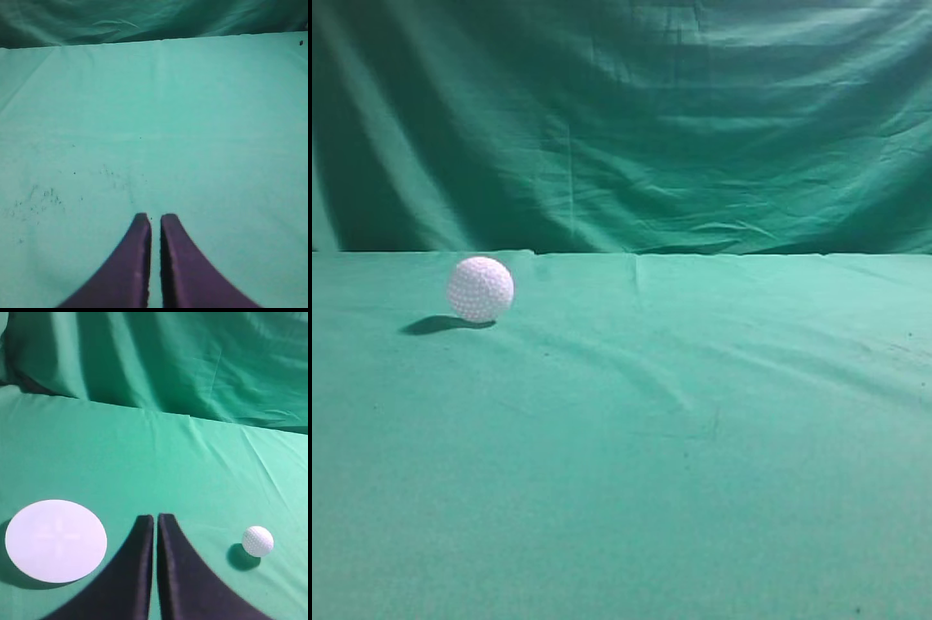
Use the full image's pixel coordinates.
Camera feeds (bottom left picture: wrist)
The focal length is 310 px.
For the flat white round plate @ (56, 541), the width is 116 mm.
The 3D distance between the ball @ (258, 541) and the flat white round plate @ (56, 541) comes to 252 mm.
